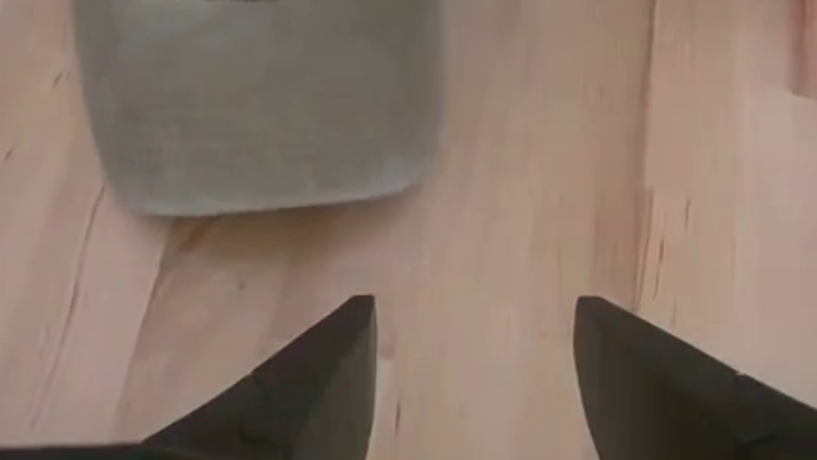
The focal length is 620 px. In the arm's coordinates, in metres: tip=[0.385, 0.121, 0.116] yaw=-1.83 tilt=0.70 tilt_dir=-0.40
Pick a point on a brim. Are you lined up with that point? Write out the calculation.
Brim: at (250, 101)
Where the gripper would land if lowered vertically: (414, 377)
Error right in the image ≈ -0.060 m
Error up in the image ≈ 0.087 m
Image right, in the arm's axes = (cos(yaw), sin(yaw)) = (cos(-1.83), sin(-1.83)) = (-0.256, -0.967)
Image up, in the arm's axes = (-sin(yaw), cos(yaw)) = (0.967, -0.256)
Move = error right × image right + error up × image up = -0.060 × (-0.256, -0.967) + 0.087 × (0.967, -0.256) = (0.099, 0.036) m
Goal = tip + move = (0.385, 0.121) + (0.099, 0.036) = (0.484, 0.157) m
Length of the move = √(0.099² + 0.036²) = 0.105 m
Lined up (within 0.02 m)? 0.105 ≥ 0.02, so no
